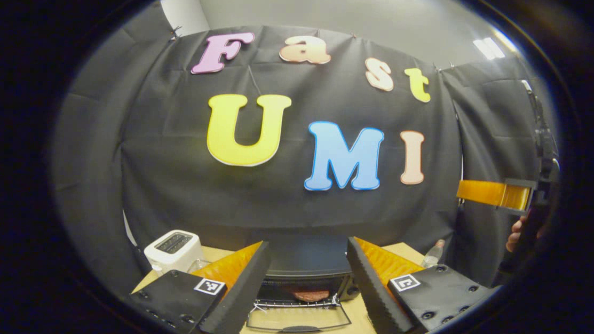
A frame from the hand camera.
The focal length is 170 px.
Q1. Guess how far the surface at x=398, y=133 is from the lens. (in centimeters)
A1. 73.7cm or so.

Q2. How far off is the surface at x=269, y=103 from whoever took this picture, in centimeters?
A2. Close to 66.0cm.

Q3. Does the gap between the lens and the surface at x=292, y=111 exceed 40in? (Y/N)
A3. N

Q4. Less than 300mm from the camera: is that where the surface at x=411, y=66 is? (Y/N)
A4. N

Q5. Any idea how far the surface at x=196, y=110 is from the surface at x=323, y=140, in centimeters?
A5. I'd say 58.4cm.

